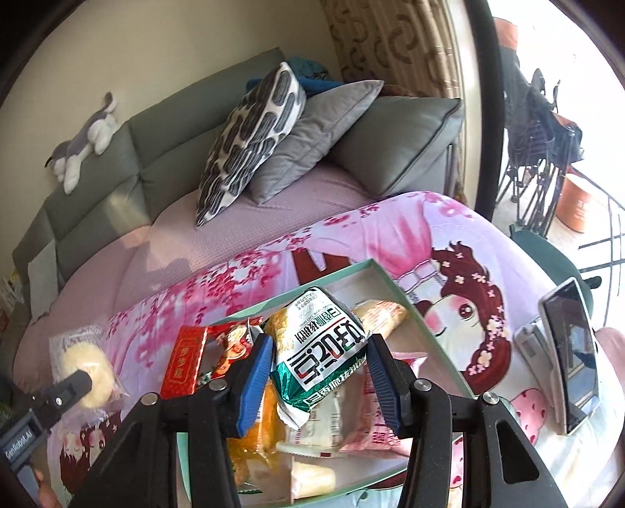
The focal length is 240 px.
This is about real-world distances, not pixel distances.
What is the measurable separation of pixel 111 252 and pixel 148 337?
0.682m

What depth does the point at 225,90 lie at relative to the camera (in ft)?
2.405

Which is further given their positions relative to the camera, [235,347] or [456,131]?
[456,131]

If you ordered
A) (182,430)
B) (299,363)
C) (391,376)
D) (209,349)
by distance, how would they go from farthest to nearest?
(209,349) → (299,363) → (391,376) → (182,430)

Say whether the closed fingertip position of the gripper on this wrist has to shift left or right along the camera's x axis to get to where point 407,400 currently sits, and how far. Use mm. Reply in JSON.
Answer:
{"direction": "right", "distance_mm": 30}

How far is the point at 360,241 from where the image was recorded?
1.211ft

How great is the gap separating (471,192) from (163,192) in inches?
49.18

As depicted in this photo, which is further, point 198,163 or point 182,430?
point 198,163

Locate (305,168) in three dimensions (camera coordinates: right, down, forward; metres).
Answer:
(-0.026, -0.249, 0.517)

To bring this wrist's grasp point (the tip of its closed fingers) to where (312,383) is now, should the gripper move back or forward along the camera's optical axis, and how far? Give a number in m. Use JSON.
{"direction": "back", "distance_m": 0.023}

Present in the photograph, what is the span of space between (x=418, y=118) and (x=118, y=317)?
2.569 feet

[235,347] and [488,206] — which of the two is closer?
[235,347]

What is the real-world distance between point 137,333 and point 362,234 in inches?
17.63

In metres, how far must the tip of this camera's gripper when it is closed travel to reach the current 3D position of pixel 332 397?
0.110

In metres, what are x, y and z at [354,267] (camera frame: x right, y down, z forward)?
(0.047, -0.011, 0.301)

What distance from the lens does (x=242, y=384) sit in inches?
3.10

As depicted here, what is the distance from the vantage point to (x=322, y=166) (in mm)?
565

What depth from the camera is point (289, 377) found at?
10.8 centimetres

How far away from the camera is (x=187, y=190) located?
822 millimetres

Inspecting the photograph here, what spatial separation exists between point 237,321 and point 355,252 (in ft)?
0.643

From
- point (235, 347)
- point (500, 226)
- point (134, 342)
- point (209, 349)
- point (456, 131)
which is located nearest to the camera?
point (235, 347)

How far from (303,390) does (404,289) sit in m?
0.223

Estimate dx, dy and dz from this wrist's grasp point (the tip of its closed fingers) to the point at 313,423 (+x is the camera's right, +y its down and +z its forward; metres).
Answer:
(-0.004, 0.097, 0.060)

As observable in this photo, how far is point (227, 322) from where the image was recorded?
0.292 meters

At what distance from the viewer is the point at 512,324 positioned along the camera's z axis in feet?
0.697

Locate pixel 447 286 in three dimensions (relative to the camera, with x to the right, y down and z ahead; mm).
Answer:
(165, 14, 272)

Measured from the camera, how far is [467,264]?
284mm
